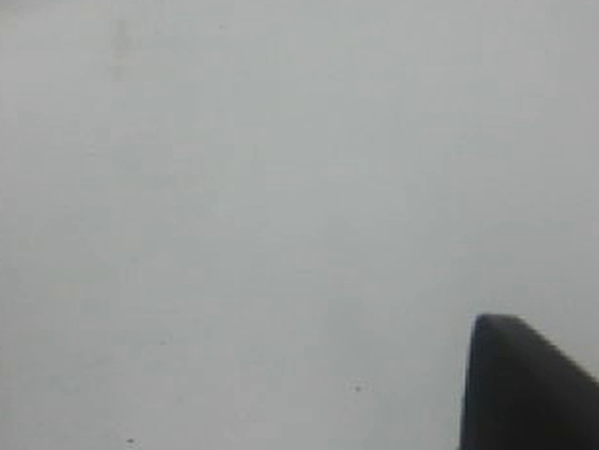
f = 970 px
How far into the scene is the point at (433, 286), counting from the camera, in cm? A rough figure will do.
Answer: approx. 41 cm
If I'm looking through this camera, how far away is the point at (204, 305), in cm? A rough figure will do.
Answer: approx. 41 cm
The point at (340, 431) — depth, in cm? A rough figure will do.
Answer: approx. 37 cm
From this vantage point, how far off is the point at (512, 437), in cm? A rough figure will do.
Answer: approx. 11 cm
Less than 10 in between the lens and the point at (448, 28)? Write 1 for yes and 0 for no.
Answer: 0
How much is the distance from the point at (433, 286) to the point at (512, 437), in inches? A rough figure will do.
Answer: approx. 12 in
